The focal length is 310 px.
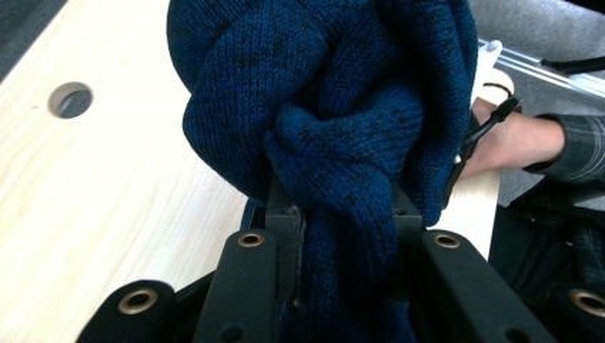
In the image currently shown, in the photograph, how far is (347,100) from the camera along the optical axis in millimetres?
90

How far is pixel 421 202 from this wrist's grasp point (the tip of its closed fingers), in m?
0.035

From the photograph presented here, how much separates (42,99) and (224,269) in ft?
1.426

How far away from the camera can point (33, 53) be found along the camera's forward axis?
1.256 ft

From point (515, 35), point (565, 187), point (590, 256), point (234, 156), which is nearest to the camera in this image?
point (234, 156)

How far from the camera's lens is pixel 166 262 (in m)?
0.317

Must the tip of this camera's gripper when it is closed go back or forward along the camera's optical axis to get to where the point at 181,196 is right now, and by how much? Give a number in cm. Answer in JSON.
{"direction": "forward", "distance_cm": 22.7}

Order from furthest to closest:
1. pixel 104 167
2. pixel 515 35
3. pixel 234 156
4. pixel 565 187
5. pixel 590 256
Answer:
pixel 515 35 > pixel 565 187 > pixel 590 256 > pixel 104 167 > pixel 234 156

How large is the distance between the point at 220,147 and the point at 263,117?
1.6cm

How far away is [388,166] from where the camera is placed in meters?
0.084

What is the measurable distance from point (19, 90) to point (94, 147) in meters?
0.123

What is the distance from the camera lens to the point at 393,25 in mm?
81

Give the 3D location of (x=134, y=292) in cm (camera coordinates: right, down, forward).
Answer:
(-3.3, 2.4, 6.1)

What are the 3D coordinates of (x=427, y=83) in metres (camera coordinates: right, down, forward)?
(0.035, -0.025, 0.087)

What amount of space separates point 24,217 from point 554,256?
64.2cm

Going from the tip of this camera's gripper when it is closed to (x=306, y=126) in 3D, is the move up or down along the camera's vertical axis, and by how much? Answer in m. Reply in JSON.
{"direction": "up", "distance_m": 0.019}

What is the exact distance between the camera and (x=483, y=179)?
372 mm

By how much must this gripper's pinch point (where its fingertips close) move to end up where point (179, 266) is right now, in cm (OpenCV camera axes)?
(-13.6, 9.0, 20.3)

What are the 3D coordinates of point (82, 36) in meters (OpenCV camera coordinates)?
(-0.284, -0.174, 0.395)

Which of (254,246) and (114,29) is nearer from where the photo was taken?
(254,246)

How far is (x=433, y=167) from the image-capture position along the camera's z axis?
105 mm

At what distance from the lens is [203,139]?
3.67 inches

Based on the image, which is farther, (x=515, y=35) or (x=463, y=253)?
(x=515, y=35)

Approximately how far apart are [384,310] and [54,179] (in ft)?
1.278

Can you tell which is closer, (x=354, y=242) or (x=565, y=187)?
(x=354, y=242)

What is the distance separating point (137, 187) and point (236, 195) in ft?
0.355

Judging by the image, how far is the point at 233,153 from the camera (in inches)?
3.71
